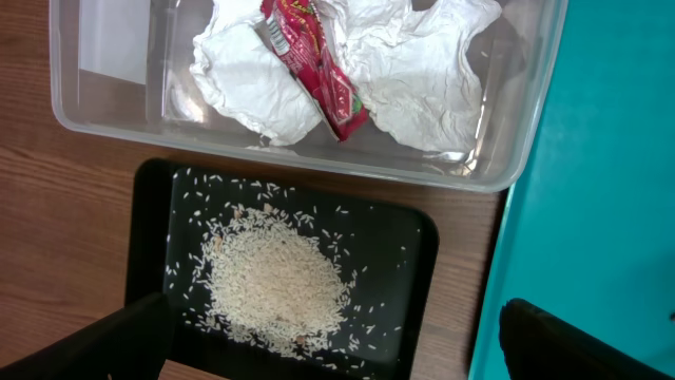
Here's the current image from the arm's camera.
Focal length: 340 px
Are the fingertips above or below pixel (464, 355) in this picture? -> above
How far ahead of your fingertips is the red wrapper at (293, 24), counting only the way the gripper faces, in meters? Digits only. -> 0.227
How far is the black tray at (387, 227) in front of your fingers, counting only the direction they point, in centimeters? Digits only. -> 18.7
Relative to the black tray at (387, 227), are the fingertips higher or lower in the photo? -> lower
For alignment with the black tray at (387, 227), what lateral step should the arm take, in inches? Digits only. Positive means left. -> -1.7
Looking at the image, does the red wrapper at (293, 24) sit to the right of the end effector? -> no
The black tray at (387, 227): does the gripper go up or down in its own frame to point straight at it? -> down
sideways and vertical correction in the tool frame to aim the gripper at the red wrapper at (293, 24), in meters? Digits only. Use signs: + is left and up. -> (0.035, 0.071)
